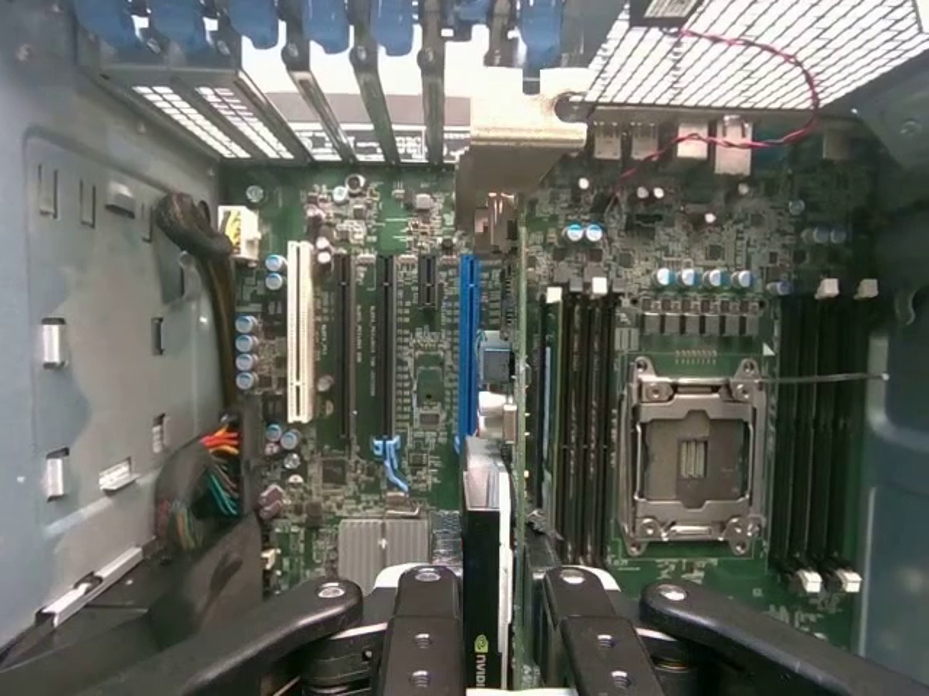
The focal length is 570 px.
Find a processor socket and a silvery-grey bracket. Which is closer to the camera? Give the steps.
Processor socket: pixel (693, 457), depth ~ 29.0 cm
Silvery-grey bracket: pixel (510, 158), depth ~ 12.3 cm
Depths: 12.3 < 29.0
Answer: silvery-grey bracket
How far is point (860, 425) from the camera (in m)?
0.29
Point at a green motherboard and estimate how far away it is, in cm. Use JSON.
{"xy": [421, 393], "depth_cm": 28.6}
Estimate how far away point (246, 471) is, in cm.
26.5
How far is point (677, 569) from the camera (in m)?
0.30
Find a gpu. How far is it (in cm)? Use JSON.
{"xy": [485, 580], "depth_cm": 12.3}
